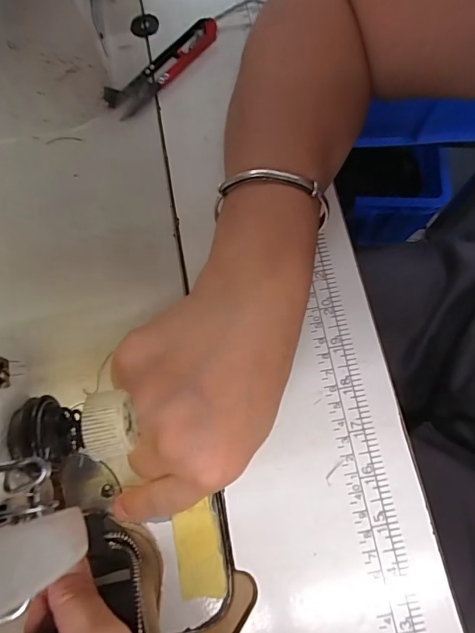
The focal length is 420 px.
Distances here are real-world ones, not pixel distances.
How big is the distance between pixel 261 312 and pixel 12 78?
0.22m

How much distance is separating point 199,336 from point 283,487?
0.360 ft

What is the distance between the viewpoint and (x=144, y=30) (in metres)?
0.33

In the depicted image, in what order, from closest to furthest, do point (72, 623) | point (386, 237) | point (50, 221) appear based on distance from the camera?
point (72, 623) < point (50, 221) < point (386, 237)

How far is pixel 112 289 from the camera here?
0.910ft

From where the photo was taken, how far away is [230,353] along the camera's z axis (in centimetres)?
19.0

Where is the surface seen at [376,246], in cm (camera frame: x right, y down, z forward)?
(30.1, -15.2, 91.4)

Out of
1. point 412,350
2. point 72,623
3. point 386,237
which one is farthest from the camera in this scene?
point 386,237

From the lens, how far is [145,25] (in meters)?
0.34

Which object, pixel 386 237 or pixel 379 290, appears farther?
pixel 386 237

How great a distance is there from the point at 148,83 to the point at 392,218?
609 mm

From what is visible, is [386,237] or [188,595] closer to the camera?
[188,595]

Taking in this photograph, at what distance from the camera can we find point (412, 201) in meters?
0.76

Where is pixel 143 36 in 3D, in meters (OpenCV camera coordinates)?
(-0.074, -0.222, 0.335)

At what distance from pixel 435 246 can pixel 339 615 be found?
14.97 inches

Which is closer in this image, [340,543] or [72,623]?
[72,623]

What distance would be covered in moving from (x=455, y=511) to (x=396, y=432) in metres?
0.12

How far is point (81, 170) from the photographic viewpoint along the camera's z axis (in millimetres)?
303

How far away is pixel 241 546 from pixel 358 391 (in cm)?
11.0

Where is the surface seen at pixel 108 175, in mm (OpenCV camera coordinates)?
(-92, -100, 301)

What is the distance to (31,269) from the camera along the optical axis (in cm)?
28.5

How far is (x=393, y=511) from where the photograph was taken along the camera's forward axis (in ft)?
0.77

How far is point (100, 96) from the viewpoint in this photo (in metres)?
0.30
